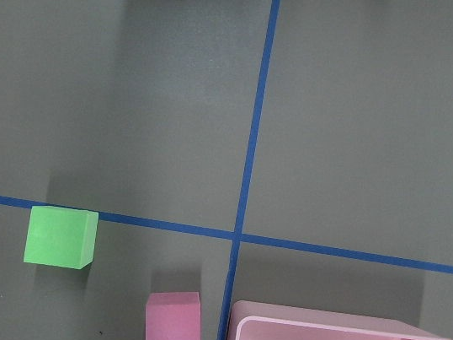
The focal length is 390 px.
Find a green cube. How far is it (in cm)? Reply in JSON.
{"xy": [61, 234], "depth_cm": 41.6}
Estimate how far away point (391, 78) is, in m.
0.507
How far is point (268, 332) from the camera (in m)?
0.490
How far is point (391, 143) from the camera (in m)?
0.505
